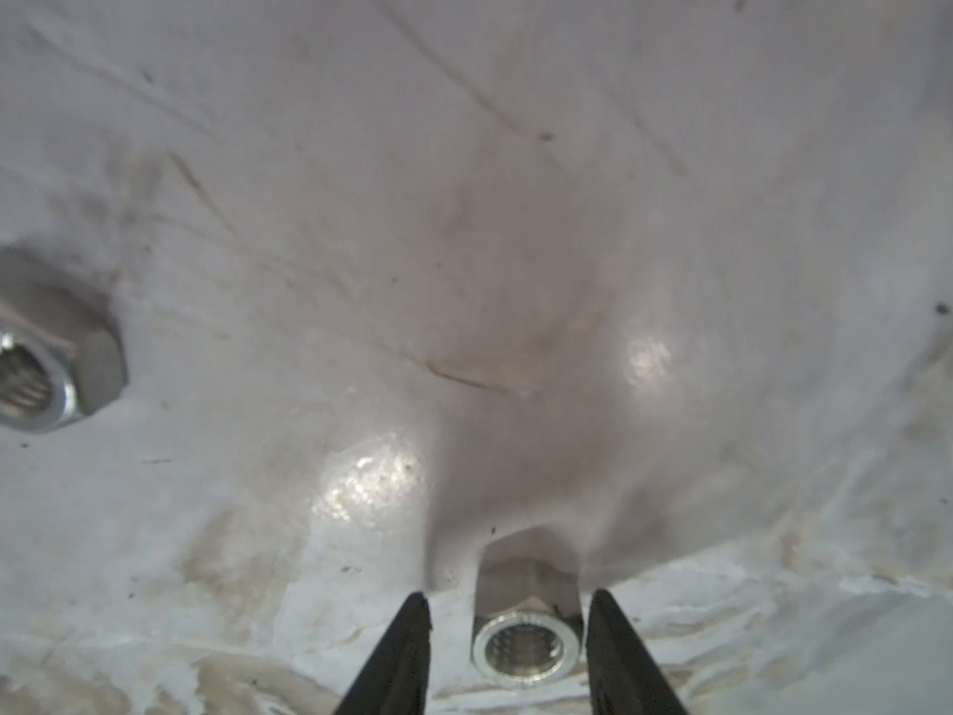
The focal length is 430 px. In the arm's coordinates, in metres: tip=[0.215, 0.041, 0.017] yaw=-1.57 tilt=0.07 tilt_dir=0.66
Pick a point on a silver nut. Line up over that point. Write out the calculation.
Silver nut: pixel (526, 643)
Spot straight below the gripper: (505, 617)
Gap right in the picture ≈ 0.005 m
Gap up in the picture ≈ -0.006 m
Picture right, in the arm's axes = (cos(yaw), sin(yaw)) = (cos(-1.57), sin(-1.57)) = (0.001, -1.000)
Picture up, in the arm's axes = (-sin(yaw), cos(yaw)) = (1.000, 0.001)
Move = gap right × picture right + gap up × picture up = 0.005 × (0.001, -1.000) + (-0.006) × (1.000, 0.001) = (-0.006, -0.005) m
Target = tip + move = (0.215, 0.041) + (-0.006, -0.005) = (0.209, 0.036) m
Distance to move = √((-0.006)² + (-0.005)²) = 0.008 m
Lined up already (within 0.02 m)? 0.008 < 0.02, so yes
